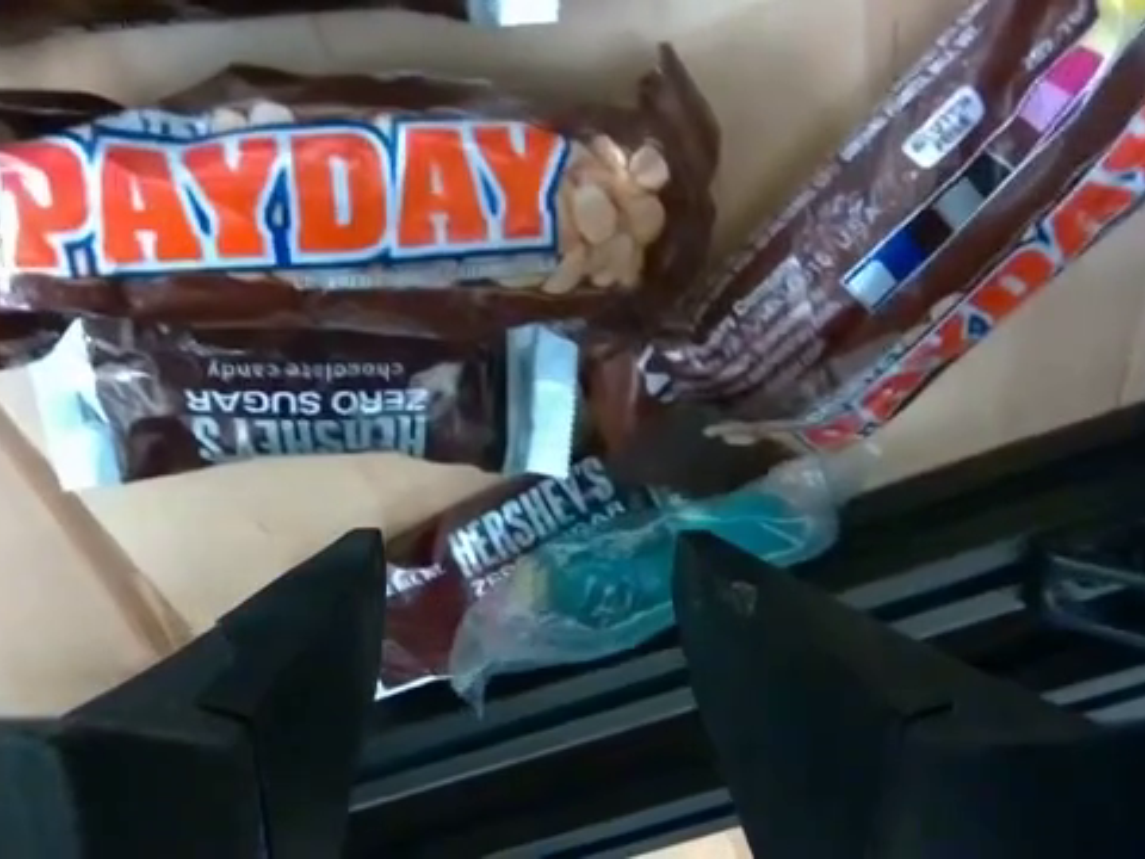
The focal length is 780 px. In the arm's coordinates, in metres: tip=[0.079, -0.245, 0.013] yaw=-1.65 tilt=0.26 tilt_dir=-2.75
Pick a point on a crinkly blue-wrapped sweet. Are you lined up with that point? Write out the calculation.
Crinkly blue-wrapped sweet: pixel (619, 573)
Going straight down, the gripper lands at: (513, 480)
Offset right in the image ≈ 0.017 m
Offset up in the image ≈ -0.016 m
Image right, in the arm's axes = (cos(yaw), sin(yaw)) = (cos(-1.65), sin(-1.65)) = (-0.079, -0.997)
Image up, in the arm's axes = (-sin(yaw), cos(yaw)) = (0.997, -0.079)
Move = offset right * image right + offset up * image up = 0.017 * (-0.079, -0.997) + (-0.016) * (0.997, -0.079) = (-0.017, -0.016) m
Goal = tip + move = (0.079, -0.245) + (-0.017, -0.016) = (0.062, -0.261) m
Distance to move = sqrt((-0.017)^2 + (-0.016)^2) = 0.023 m
Lined up (within 0.02 m)? 0.023 >= 0.02, so no
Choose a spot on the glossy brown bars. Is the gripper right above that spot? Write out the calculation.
Glossy brown bars: pixel (296, 204)
Going straight down, the gripper lands at: (513, 480)
Offset right in the image ≈ -0.027 m
Offset up in the image ≈ 0.053 m
Image right, in the arm's axes = (cos(yaw), sin(yaw)) = (cos(-1.65), sin(-1.65)) = (-0.079, -0.997)
Image up, in the arm's axes = (-sin(yaw), cos(yaw)) = (0.997, -0.079)
Move = offset right * image right + offset up * image up = -0.027 * (-0.079, -0.997) + 0.053 * (0.997, -0.079) = (0.055, 0.023) m
Goal = tip + move = (0.079, -0.245) + (0.055, 0.023) = (0.134, -0.222) m
Distance to move = sqrt(0.055^2 + 0.023^2) = 0.060 m
Lined up (within 0.02 m)? 0.060 >= 0.02, so no
